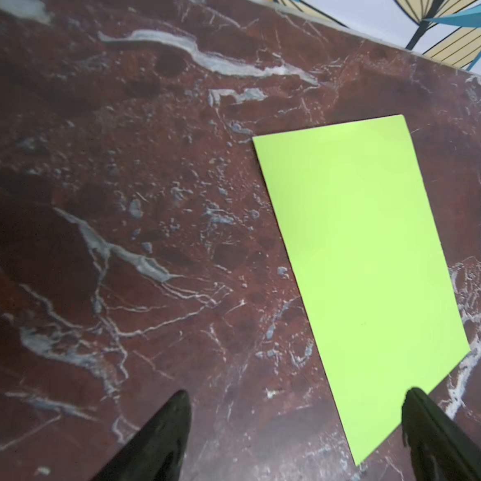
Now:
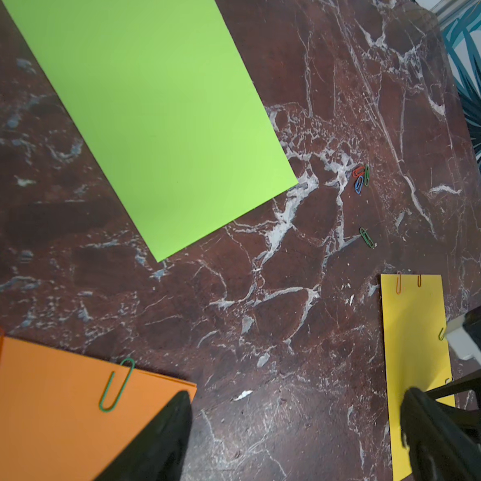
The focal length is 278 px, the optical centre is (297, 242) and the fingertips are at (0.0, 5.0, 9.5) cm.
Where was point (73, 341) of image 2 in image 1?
out of view
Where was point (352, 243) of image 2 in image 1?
out of view
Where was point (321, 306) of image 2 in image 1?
out of view
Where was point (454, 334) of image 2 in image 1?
out of view
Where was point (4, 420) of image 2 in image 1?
out of view
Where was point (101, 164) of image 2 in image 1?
[324, 363]
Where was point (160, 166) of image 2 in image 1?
[365, 356]
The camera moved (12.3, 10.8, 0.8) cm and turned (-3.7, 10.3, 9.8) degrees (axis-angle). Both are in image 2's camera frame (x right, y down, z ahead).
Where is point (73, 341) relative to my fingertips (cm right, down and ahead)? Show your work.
In image 1: out of view, so can't triangulate
Depth ≈ 15.8 cm
Right of the camera ≈ -12.8 cm
Down from the camera ≈ 5.3 cm
From the fingertips = (right, down, depth) - fingertips = (-12.8, 5.3, 15.8) - (0.0, 5.0, 9.5) = (-12.8, 0.3, 6.3) cm
Between the fingers? no
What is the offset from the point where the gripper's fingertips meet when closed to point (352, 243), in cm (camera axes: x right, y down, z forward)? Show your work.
In image 1: out of view, so can't triangulate
Depth ≈ 31.7 cm
Right of the camera = (x - centre x) · depth / focal length = (352 - 297) · 31.7 / 278 = 6.3 cm
Down from the camera = (y - centre y) · depth / focal length = (243 - 242) · 31.7 / 278 = 0.1 cm
From the fingertips = (right, down, depth) - fingertips = (6.3, 0.1, 31.7) - (0.0, 5.0, 9.5) = (6.3, -4.9, 22.2) cm
Between the fingers? no
